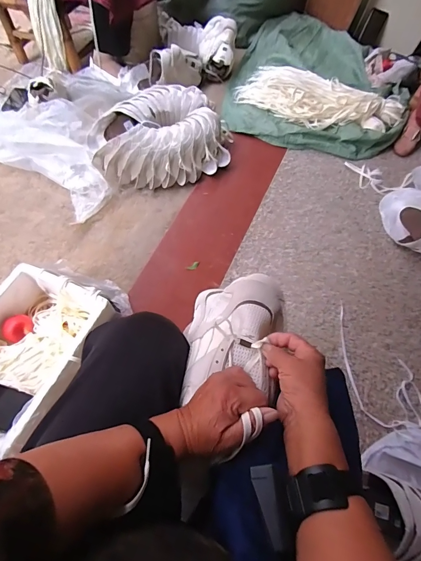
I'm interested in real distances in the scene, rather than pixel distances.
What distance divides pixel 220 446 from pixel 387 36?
1836 mm

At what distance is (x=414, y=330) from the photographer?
97.1 cm

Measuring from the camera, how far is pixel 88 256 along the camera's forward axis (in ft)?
3.286

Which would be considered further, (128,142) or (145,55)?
(145,55)

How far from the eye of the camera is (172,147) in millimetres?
1042

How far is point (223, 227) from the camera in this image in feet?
3.421

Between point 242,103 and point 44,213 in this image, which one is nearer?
point 44,213

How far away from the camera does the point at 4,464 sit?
0.277 meters

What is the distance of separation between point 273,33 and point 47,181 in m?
1.135

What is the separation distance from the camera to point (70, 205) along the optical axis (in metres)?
1.060

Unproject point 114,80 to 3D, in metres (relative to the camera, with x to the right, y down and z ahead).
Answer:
(-0.368, -0.766, 1.298)

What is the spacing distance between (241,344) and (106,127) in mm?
995

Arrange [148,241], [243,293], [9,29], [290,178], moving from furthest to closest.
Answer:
[9,29]
[290,178]
[148,241]
[243,293]

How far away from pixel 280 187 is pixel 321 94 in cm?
42.2

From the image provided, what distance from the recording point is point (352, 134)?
1233 millimetres

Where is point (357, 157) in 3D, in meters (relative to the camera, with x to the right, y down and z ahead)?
(0.532, -0.444, 1.228)

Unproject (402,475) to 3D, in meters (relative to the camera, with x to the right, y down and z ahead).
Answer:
(0.437, 0.444, 0.772)

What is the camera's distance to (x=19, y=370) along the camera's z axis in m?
0.708

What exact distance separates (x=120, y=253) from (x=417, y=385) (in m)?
0.895

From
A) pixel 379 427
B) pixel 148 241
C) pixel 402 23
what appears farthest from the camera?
pixel 402 23

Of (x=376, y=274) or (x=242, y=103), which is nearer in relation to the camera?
(x=376, y=274)

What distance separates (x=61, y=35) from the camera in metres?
1.213

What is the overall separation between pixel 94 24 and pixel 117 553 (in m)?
1.469
